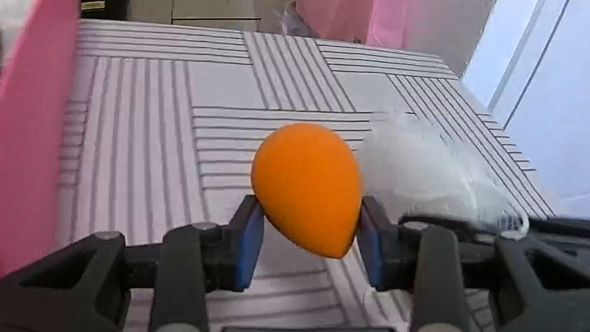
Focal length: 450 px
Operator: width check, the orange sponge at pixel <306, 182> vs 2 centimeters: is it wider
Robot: Yes.
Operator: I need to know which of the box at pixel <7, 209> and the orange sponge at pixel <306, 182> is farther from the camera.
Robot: The orange sponge.
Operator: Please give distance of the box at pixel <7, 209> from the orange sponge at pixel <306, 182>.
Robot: Approximately 3.6 inches.
